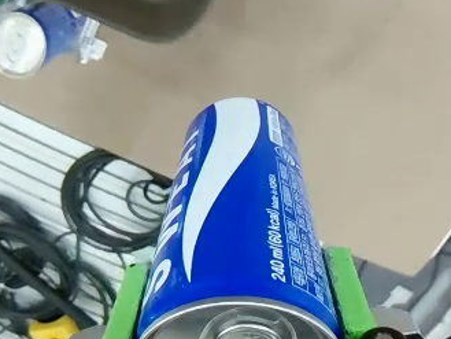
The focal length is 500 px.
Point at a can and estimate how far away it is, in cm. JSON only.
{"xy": [240, 331], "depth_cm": 10.4}
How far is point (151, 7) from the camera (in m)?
0.33
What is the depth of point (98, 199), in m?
0.70
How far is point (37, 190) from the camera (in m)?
0.69
